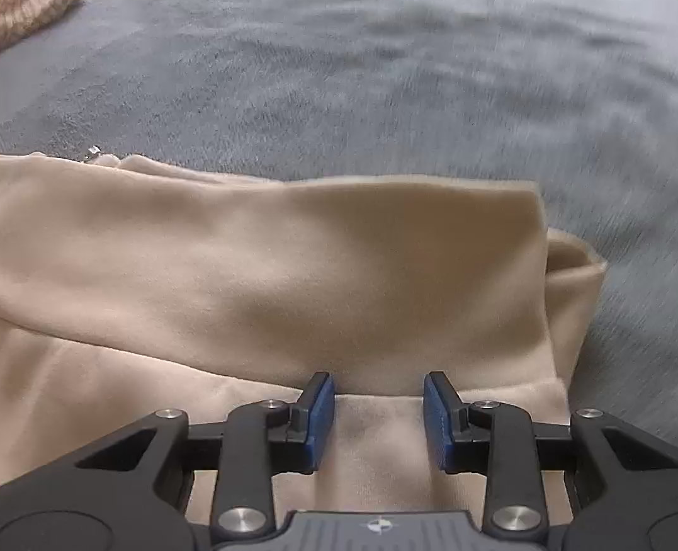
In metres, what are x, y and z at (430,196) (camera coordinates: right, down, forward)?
(0.036, -0.031, 0.180)

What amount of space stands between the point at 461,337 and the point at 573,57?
319mm

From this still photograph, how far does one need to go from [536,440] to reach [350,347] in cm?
7.7

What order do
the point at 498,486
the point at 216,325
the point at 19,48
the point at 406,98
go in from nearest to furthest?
1. the point at 498,486
2. the point at 216,325
3. the point at 406,98
4. the point at 19,48

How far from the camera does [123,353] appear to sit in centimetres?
13.9

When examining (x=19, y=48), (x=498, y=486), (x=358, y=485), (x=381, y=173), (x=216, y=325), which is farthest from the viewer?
(x=19, y=48)

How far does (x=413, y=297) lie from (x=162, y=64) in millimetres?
278

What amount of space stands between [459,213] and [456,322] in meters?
0.046

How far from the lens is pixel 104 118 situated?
28.1 cm

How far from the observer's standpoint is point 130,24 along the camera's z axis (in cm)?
36.1

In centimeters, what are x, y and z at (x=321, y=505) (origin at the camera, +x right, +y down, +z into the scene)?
(-0.6, 6.5, 12.2)

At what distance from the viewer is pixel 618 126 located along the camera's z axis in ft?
0.924

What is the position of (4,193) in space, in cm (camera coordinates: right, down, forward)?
(-18.0, -4.3, 20.2)

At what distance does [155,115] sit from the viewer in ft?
0.918

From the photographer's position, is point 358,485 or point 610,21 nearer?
point 358,485

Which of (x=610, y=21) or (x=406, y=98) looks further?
(x=610, y=21)

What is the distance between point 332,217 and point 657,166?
0.237 m

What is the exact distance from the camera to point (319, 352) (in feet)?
0.484

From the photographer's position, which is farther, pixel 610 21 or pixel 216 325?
pixel 610 21

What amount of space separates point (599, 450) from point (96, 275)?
0.187 metres

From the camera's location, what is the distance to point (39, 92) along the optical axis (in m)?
0.305

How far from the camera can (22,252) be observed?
184 millimetres

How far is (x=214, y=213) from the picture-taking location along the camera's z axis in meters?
0.193
